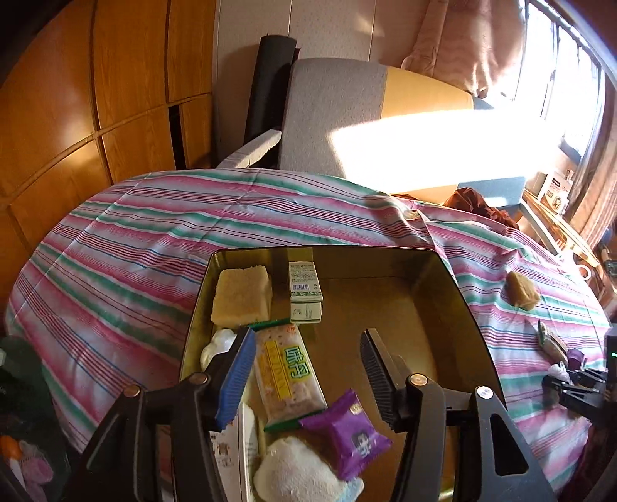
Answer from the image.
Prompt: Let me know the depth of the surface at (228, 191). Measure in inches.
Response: approx. 17.0 inches

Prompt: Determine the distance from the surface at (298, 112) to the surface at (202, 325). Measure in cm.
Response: approx. 89.9 centimeters

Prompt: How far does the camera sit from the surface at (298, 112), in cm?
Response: approx. 78.9 centimeters

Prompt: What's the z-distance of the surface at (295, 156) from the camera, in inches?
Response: approx. 35.1 inches

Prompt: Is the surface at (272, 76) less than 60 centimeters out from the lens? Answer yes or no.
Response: no

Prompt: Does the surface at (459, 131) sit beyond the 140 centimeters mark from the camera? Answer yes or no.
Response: no

